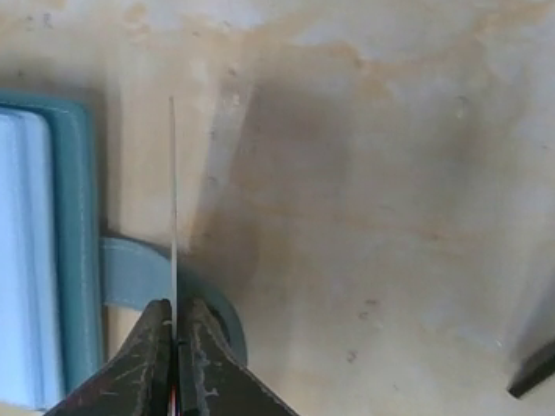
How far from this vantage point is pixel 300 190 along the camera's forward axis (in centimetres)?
16.5

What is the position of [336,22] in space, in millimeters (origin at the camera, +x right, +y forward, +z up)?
(12, 151, 41)

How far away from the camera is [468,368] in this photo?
158 millimetres

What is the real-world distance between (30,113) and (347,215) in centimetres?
8.7

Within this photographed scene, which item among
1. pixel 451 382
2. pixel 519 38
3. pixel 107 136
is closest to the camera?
pixel 519 38

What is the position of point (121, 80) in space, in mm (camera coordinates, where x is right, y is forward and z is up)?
(-42, 179, 34)

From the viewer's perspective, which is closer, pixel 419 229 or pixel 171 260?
pixel 419 229

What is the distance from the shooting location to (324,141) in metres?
0.16

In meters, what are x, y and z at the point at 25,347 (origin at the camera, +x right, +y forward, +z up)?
(-0.076, 0.195, -0.042)

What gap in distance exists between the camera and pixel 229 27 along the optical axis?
0.16m

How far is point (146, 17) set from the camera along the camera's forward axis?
0.561ft

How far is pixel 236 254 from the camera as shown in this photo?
0.18 metres

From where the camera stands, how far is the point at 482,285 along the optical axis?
0.15 meters

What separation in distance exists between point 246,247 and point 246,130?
3.1cm

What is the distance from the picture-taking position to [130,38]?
175 millimetres

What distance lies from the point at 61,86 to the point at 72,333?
0.07 meters

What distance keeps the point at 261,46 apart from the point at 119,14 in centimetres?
4.2

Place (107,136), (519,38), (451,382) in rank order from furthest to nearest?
(107,136)
(451,382)
(519,38)

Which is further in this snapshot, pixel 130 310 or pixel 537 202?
pixel 130 310

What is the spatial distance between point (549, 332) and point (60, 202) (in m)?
0.12

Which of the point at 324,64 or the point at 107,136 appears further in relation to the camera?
the point at 107,136

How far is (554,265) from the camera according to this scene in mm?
145

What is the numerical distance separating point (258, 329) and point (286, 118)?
0.06 meters
